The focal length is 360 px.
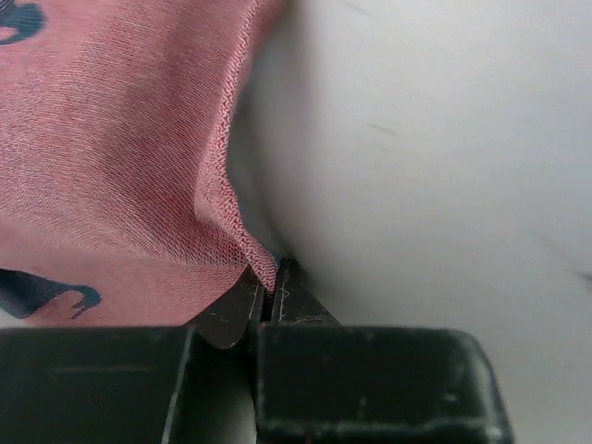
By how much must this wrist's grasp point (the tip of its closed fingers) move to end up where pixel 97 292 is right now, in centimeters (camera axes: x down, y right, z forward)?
(1.3, -7.9, 1.0)

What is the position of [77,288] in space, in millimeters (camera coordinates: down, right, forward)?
(28, -96, 163)

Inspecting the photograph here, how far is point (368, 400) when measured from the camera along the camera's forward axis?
0.101 ft

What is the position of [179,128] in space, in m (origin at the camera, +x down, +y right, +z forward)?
(-0.037, -0.042, 0.138)

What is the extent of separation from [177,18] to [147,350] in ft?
0.44

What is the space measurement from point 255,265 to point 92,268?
0.275 feet

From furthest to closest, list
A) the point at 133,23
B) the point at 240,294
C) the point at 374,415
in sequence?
1. the point at 133,23
2. the point at 240,294
3. the point at 374,415

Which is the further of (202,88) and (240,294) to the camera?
(202,88)

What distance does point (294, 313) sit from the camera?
8.8 centimetres

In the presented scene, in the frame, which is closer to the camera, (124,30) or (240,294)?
(240,294)

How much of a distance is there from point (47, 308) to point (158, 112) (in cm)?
10.9

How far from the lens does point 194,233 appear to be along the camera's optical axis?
14.0cm

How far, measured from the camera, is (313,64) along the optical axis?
0.540 feet

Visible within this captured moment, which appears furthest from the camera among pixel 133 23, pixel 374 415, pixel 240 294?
pixel 133 23

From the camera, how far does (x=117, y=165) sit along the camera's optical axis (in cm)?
13.7

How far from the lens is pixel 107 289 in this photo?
0.518 feet

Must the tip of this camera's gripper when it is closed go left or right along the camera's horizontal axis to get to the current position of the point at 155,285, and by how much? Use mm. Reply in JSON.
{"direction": "left", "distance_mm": 50}

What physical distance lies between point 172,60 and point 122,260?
3.27 inches

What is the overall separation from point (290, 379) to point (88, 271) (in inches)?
6.15

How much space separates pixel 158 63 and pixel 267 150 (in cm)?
5.2

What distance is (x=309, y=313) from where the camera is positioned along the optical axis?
0.09 m

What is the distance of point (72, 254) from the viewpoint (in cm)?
15.9

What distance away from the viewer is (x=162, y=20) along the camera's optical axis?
132mm

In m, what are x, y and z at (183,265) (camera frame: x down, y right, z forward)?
(0.016, -0.043, 0.146)

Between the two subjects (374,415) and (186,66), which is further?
(186,66)

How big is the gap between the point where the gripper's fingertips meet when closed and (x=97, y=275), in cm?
8.0
